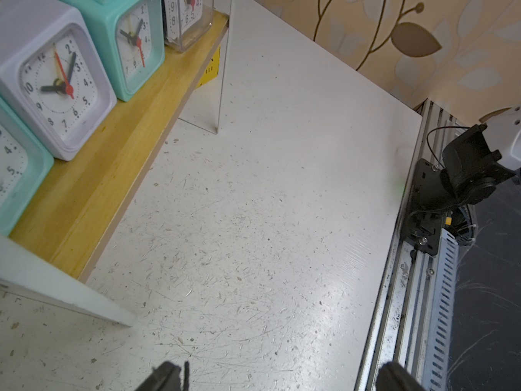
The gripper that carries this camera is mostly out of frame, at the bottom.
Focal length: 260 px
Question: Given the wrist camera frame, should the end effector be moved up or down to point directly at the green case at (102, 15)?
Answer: up

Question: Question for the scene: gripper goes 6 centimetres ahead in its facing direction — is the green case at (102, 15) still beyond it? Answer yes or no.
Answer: Yes

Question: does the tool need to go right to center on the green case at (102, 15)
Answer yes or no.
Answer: No

